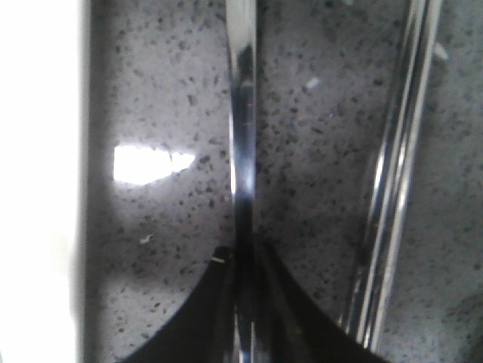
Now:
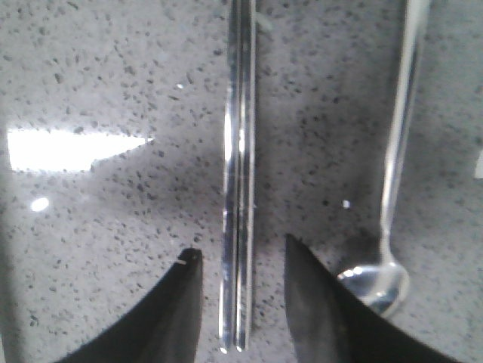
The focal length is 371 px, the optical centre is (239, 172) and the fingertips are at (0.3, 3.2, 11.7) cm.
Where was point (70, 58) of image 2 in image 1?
[208, 78]
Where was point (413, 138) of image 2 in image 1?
out of view
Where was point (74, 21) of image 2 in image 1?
[219, 36]
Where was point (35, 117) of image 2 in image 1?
[159, 141]
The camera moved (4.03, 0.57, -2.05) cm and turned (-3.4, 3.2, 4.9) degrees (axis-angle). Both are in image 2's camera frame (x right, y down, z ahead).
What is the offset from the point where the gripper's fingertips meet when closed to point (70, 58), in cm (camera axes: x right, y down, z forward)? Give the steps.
Same point in image 1: (208, 78)
Lens distortion: small
Without the rotation = (208, 78) rotated by (3.4, -3.2, -4.9) degrees = (177, 57)
Disparity in x = 177 - 70 = 107 px
Pixels from centre = 177 - 239 = -62 px
Depth = (focal length * move right - pixels from centre * move ahead) / disparity = (371 * 4.03 - (-62) * (-2.05)) / 107 = (1495.13 - 127.1) / 107 = 1368.03 / 107 = 12.8 cm
Right of the camera = (x - centre x) * depth / focal length = (70 - 239) * 12.8 / 371 = -5.8 cm
Down from the camera = (y - centre y) * depth / focal length = (58 - 172) * 12.8 / 371 = -3.9 cm
From the fingertips = (right, down, depth) - fingertips = (-5.8, -3.9, 12.8) - (0.3, 3.2, 11.7) = (-6.1, -7.1, 1.1) cm
Is that point where the fingertips would close? no
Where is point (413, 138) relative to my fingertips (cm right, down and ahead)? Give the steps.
Same point in image 1: out of view, so can't triangulate
Depth: about 15.0 cm
Right of the camera = (x - centre x) * depth / focal length = (413 - 239) * 15.0 / 371 = 7.0 cm
Down from the camera = (y - centre y) * depth / focal length = (138 - 172) * 15.0 / 371 = -1.4 cm
From the fingertips = (right, down, depth) - fingertips = (7.0, -1.4, 15.0) - (0.3, 3.2, 11.7) = (6.7, -4.6, 3.3) cm
Is that point where the fingertips would close? no
